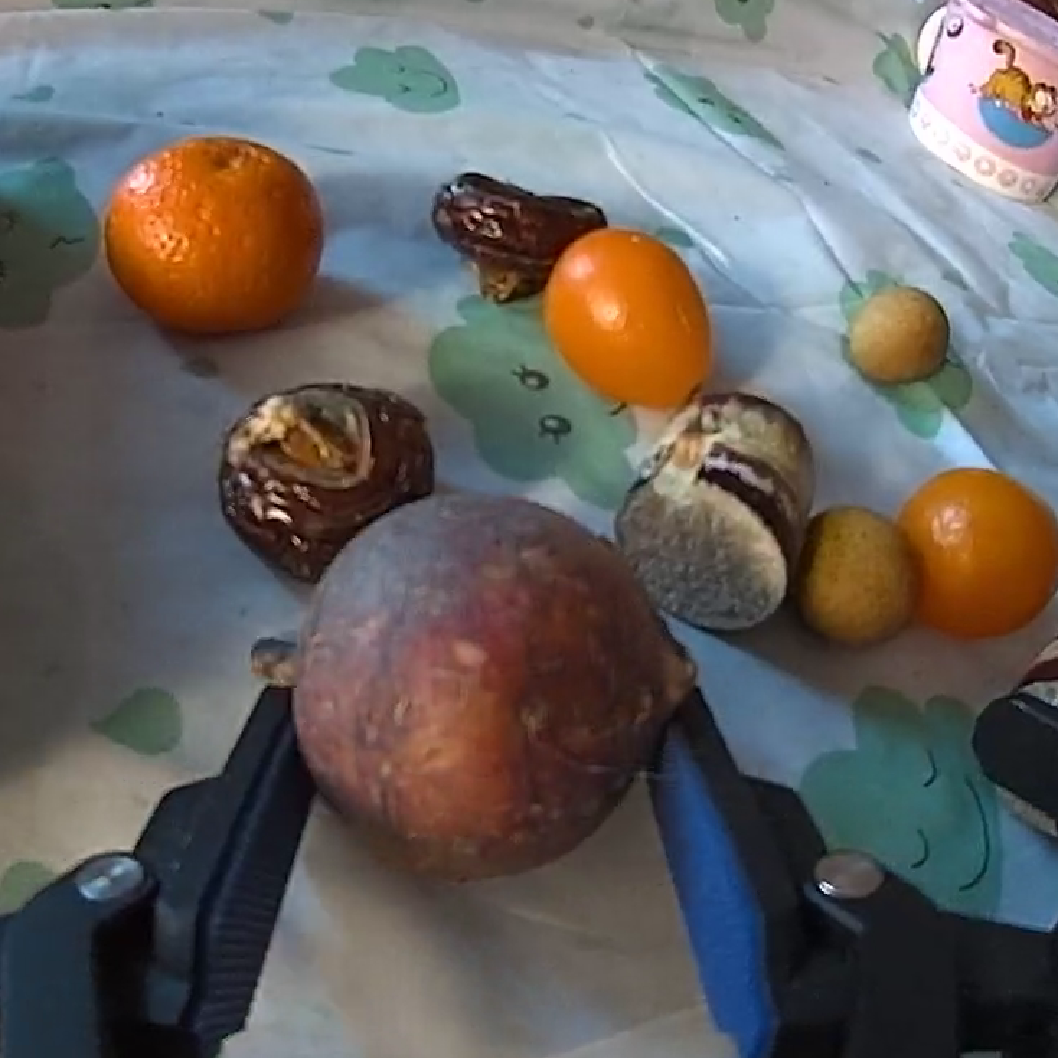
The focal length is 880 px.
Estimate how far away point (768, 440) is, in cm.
14.5
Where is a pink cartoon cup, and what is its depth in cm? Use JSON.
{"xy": [1012, 95], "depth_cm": 32.1}
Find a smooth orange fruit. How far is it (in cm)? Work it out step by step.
Position in the image: (629, 323)
Endpoints: (576, 374), (685, 265)
Size in pixels = sqrt((685 - 576)**2 + (374 - 265)**2) = 154 px
Physical size ~ 3.3 cm
Depth = focal length * physical size / size in pixels = 880 * 3.3 / 154 = 18.9 cm
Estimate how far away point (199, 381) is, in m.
0.169
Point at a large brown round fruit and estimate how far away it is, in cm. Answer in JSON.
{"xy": [492, 673], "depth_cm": 9.1}
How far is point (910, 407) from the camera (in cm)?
21.4
